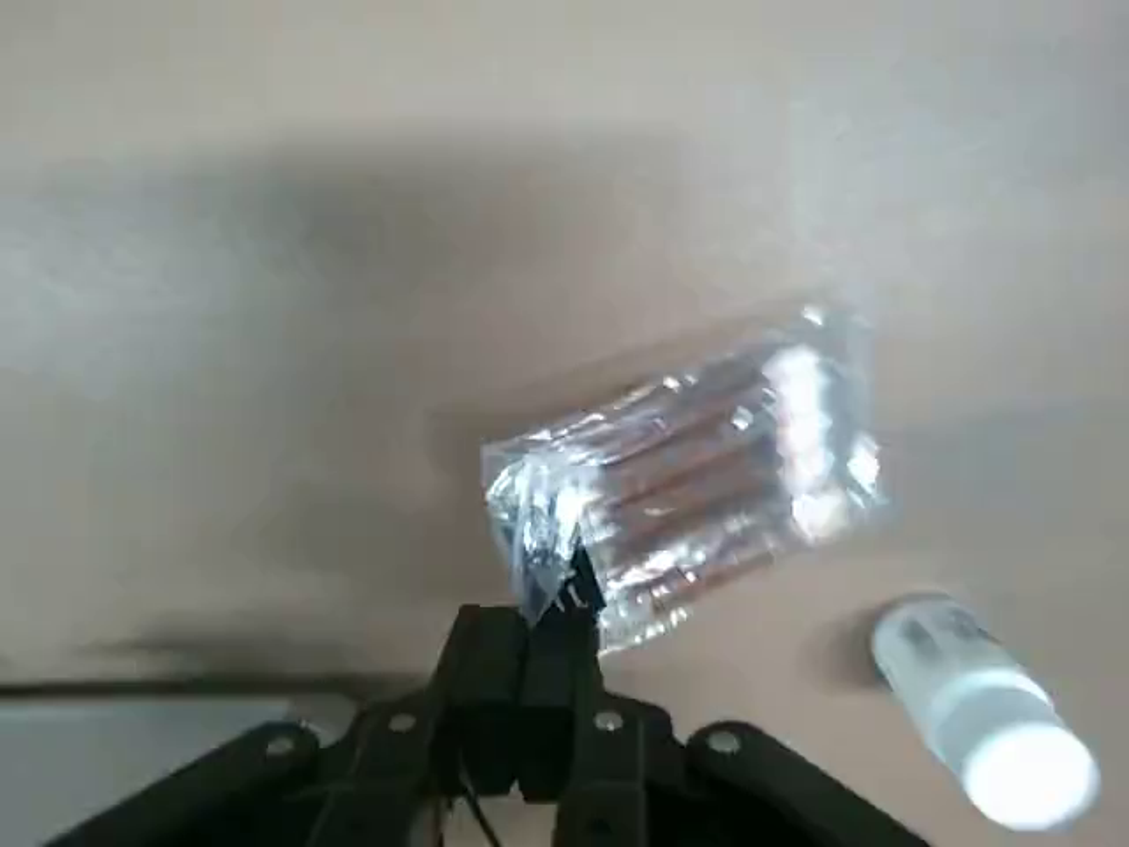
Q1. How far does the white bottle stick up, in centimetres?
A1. 5.8 cm

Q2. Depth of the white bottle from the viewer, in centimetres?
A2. 17.4 cm

